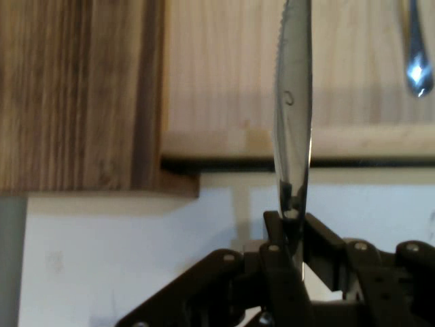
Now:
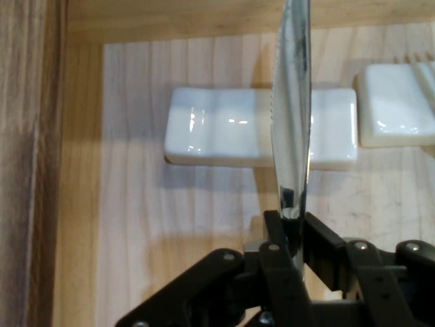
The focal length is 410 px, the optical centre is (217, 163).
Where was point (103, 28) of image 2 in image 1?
out of view
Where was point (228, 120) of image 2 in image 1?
out of view
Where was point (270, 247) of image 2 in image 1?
on the gripper
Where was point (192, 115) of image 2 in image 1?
out of view
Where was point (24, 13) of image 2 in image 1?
out of view
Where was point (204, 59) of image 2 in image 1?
out of view
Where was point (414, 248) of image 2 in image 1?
on the gripper
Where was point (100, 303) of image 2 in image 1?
[173, 49]
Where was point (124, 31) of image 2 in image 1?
out of view
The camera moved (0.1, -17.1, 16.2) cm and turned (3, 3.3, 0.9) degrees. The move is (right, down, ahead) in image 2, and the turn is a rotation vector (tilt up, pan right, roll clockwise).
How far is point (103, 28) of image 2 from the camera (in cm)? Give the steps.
Match in image 1: out of view, so can't triangulate
Depth by eye ~ 25.1 cm
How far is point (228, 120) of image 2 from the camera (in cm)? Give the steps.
Match in image 1: out of view, so can't triangulate
Depth by eye ~ 23.4 cm
